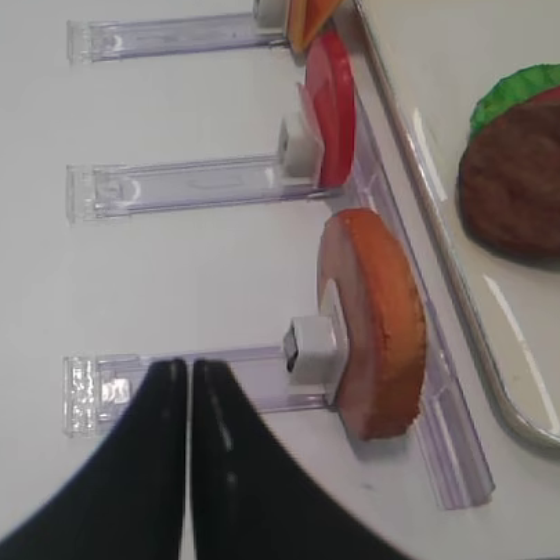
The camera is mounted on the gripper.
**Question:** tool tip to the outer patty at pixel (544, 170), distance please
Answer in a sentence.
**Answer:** The Euclidean distance from the gripper fingertips to the outer patty at pixel (544, 170) is 271 mm.

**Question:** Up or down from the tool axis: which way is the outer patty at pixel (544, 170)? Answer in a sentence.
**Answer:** In the gripper's own frame, the vertical direction toward the outer patty at pixel (544, 170) is down.

